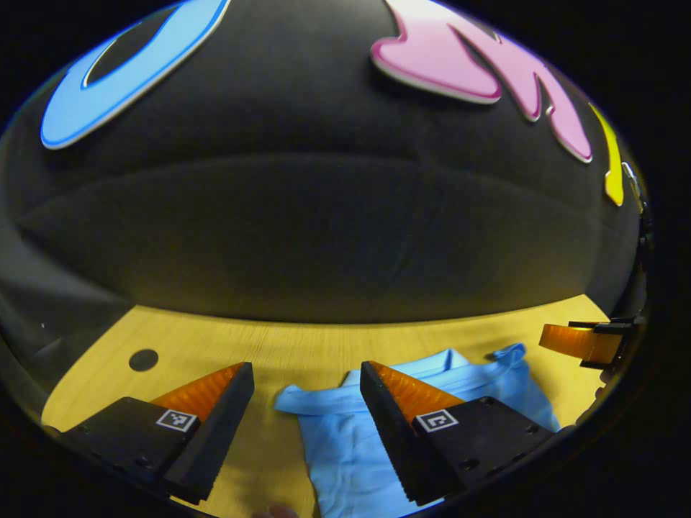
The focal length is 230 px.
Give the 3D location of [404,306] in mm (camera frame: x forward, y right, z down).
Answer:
(306, 82, 72)

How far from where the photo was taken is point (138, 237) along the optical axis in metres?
0.172

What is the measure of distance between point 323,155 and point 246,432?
317 mm

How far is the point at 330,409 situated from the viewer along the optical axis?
0.200 m

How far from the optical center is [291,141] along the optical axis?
0.138m

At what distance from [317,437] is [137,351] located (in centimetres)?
30.7

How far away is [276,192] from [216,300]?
20.1cm

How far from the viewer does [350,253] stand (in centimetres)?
22.2

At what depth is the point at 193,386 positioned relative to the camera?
8.0cm

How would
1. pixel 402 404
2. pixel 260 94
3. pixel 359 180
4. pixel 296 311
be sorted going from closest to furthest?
pixel 402 404 → pixel 260 94 → pixel 359 180 → pixel 296 311

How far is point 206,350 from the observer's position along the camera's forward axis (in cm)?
26.5

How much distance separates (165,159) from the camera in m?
0.123

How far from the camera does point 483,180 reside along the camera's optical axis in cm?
17.6

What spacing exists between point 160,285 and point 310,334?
23.3 centimetres

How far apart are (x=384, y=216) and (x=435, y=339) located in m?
0.256

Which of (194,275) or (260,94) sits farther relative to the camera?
(194,275)

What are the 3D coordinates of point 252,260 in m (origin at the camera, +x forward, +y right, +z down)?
(0.216, -0.092, 0.001)

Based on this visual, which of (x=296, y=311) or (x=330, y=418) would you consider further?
(x=296, y=311)

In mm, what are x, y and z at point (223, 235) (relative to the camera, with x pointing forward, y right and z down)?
(188, -110, -25)

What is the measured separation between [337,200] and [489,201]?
154 millimetres

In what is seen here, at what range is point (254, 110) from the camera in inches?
4.63

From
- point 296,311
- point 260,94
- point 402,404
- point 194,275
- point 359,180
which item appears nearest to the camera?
point 402,404
